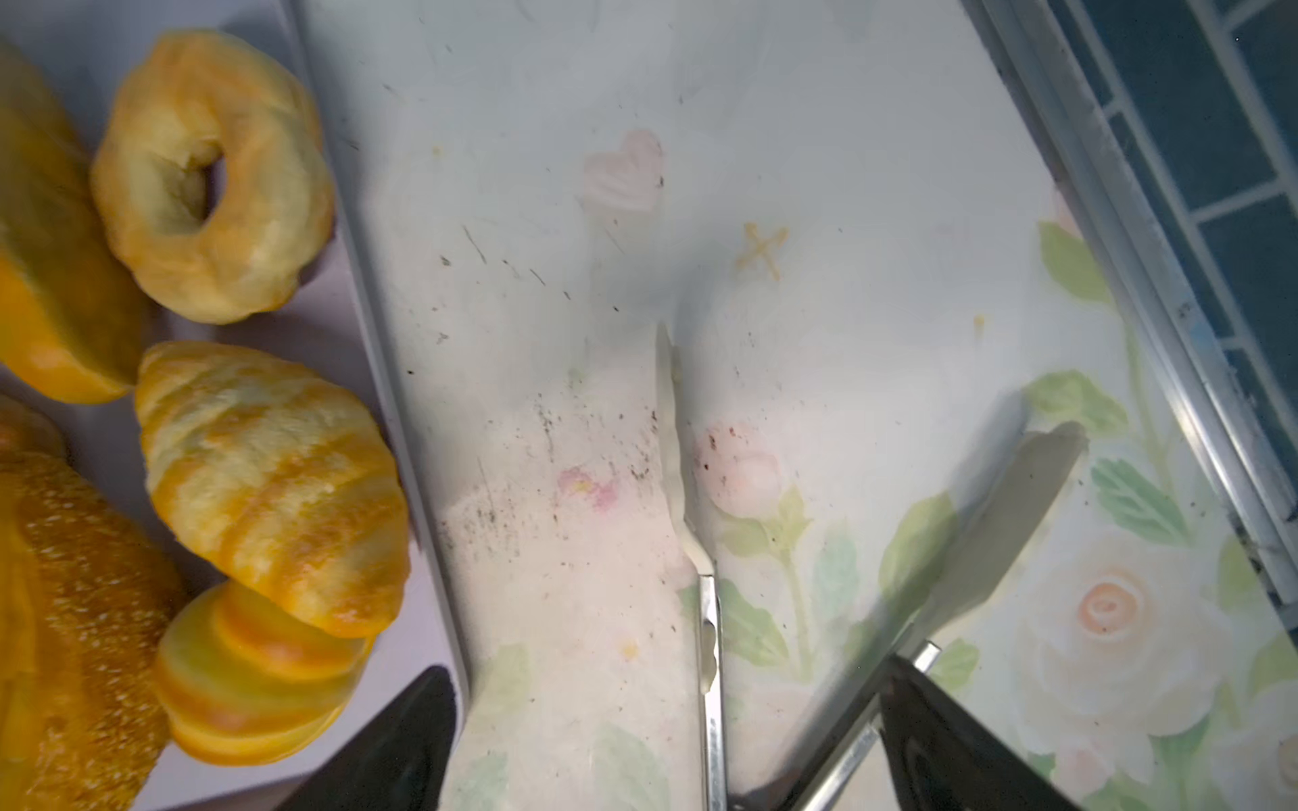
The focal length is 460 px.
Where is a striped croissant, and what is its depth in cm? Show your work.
Location: (272, 485)
Edges: (136, 390), (408, 557)
Apparent size = sqrt((408 - 136)^2 + (557 - 390)^2) = 319 px
True size: about 11.5 cm
Depth = focal length * true size / apparent size = 460 * 11.5 / 319 = 16.6 cm
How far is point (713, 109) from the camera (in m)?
0.199
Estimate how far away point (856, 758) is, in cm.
19.7
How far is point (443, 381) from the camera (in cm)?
20.7
